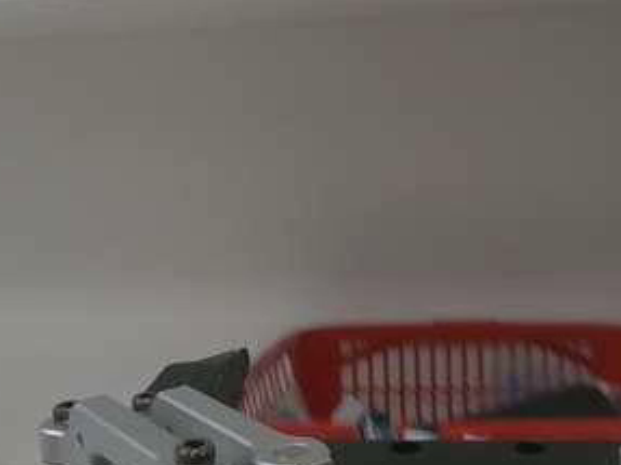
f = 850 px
Query: Estimate the camera's range to the point at [529, 392].
Result: 57 cm
Query: Say the depth of the point at [535, 197].
Result: 57 cm
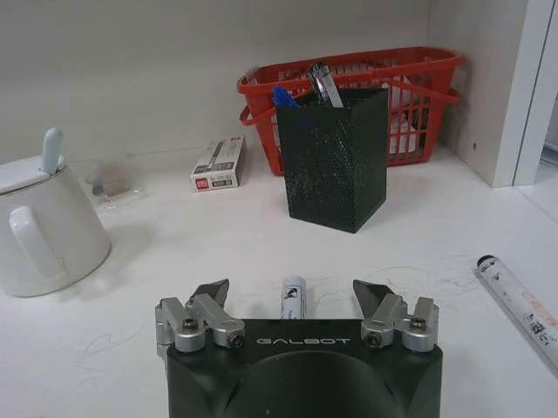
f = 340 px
Query: Estimate the camera's range to the point at [407, 206].
Result: 33 cm
Query: Say the depth of the point at [50, 36].
Result: 52 cm
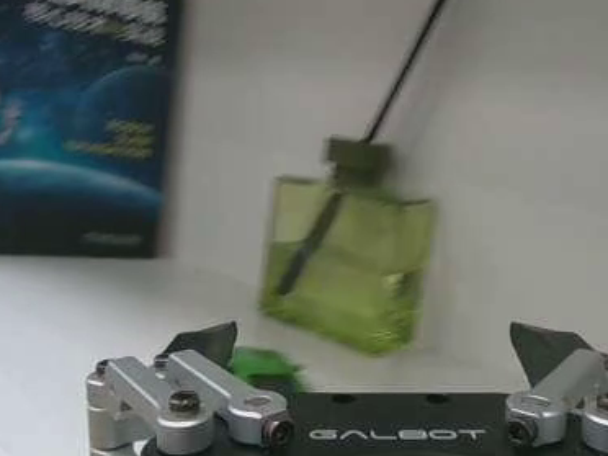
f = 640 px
Query: Estimate the camera's range to the point at [210, 41].
Result: 50 cm
Query: Say the depth of the point at [290, 290].
Result: 40 cm
